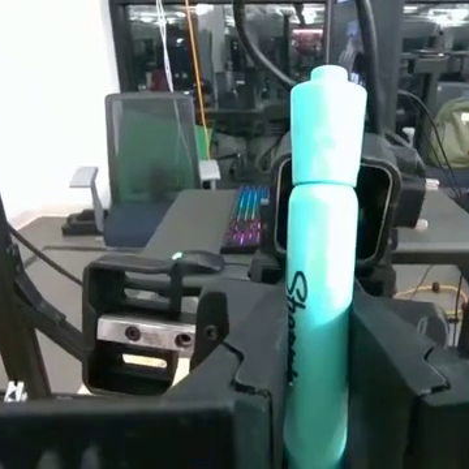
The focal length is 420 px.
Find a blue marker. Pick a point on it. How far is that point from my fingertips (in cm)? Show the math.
Where the fingertips would meet: at (320, 306), depth ≈ 10.9 cm
Blue marker: at (327, 98), depth ≈ 9.0 cm
Forward = object depth − fingertip depth = 9.0 − 10.9 = -1.9 cm
Right of the fingertips ≈ 0.0 cm
Down from the fingertips ≈ -4.8 cm
Total distance = √(forward² + right² + down²) = √((-1.9)² + 0.0² + (-4.8)²) = 5.2 cm
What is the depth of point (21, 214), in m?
3.307
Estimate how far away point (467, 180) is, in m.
3.035
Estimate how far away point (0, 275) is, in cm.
48.2
